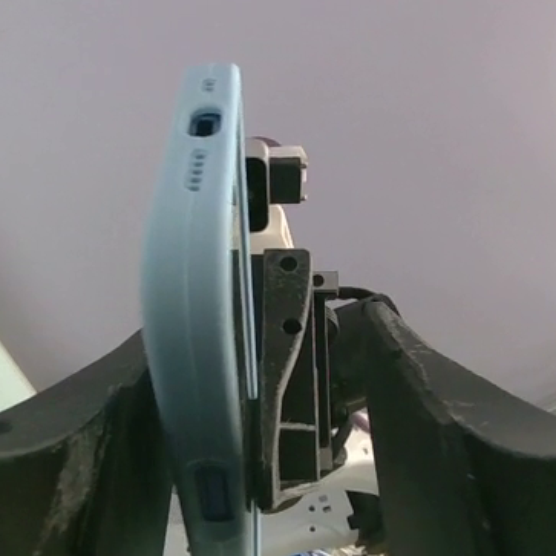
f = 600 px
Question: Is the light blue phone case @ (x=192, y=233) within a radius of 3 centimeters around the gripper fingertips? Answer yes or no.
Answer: no

